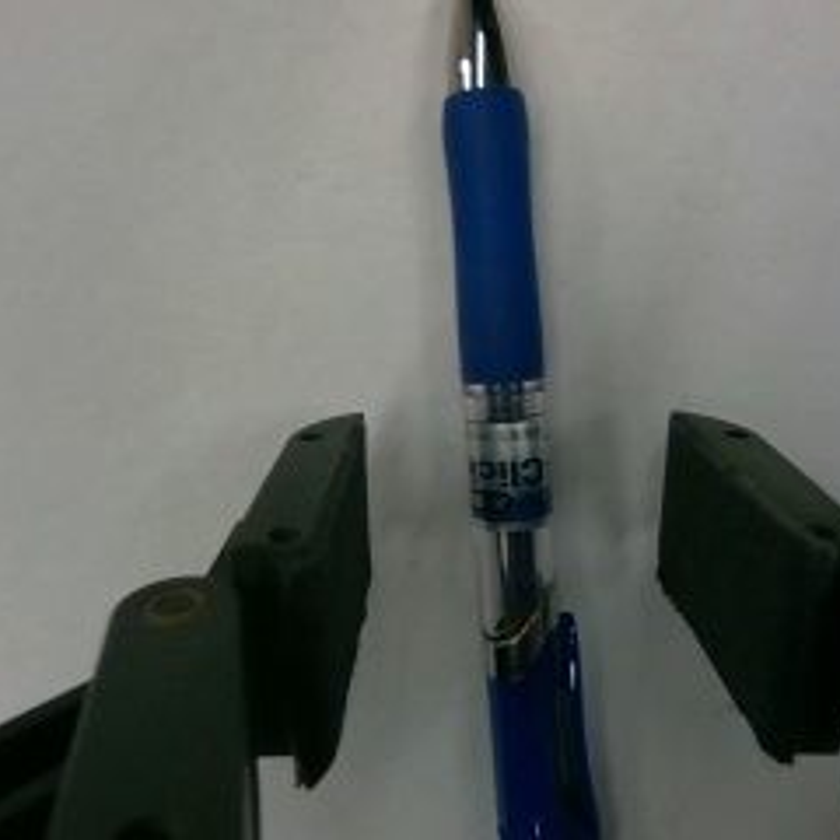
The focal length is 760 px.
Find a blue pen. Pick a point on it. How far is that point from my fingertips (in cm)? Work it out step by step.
Where the fingertips would meet: at (519, 470), depth ≈ 11.4 cm
Blue pen: at (533, 691), depth ≈ 10.9 cm
Forward = object depth − fingertip depth = 10.9 − 11.4 = -0.5 cm
Right of the fingertips ≈ 0.2 cm
Down from the fingertips ≈ 3.1 cm
Total distance = √(forward² + right² + down²) = √((-0.5)² + 0.2² + 3.1²) = 3.1 cm
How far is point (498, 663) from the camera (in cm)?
10.9
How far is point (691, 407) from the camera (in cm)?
11.5
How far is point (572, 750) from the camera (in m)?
0.113
